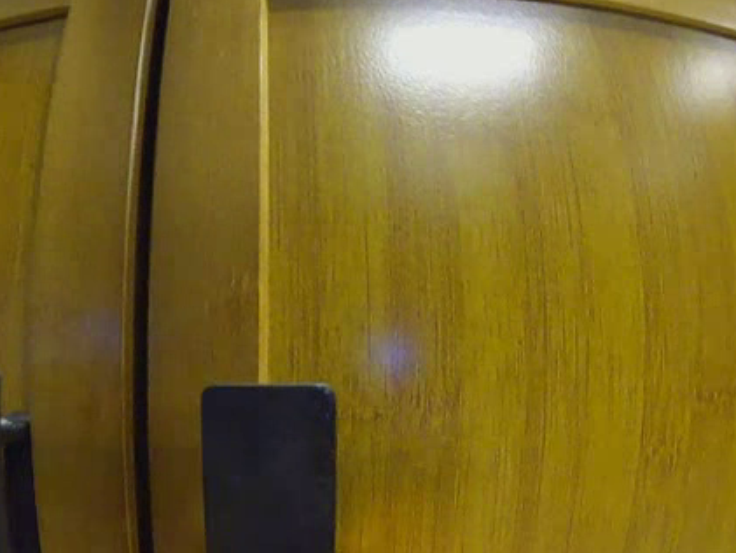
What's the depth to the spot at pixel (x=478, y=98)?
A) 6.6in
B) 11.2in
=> A
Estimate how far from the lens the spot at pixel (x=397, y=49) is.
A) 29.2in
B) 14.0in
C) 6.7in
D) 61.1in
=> C
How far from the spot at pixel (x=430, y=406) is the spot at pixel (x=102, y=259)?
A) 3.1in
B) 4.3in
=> B
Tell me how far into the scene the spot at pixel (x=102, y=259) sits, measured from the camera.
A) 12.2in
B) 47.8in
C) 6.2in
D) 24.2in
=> C
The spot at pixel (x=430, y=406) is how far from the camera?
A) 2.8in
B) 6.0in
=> B
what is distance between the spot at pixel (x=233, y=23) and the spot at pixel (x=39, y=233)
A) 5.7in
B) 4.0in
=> B
